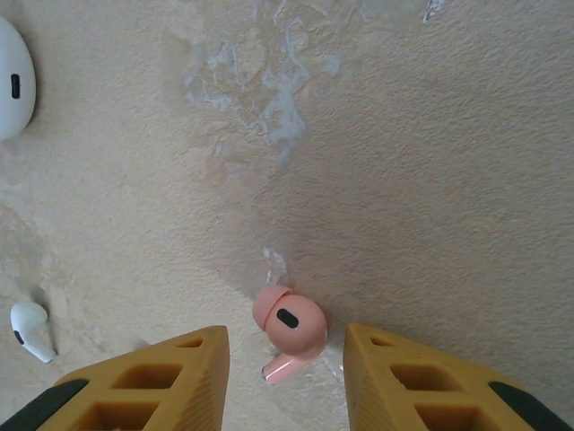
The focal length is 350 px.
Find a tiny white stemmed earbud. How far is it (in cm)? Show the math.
Position in the image: (31, 331)
Edge pixels: (25, 301), (37, 357)
Size in pixels = √((37 - 25)² + (357 - 301)²) = 57 px
Real size ≈ 2.8 cm
Distance = focal length · real size / size in pixels = 350 · 2.8 / 57 = 17.2 cm
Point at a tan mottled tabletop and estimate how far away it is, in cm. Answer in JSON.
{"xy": [430, 162], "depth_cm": 7.8}
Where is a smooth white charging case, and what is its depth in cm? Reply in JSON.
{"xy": [13, 76], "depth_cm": 12.7}
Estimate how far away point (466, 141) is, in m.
0.073
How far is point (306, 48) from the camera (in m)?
0.086
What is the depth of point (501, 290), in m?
0.076
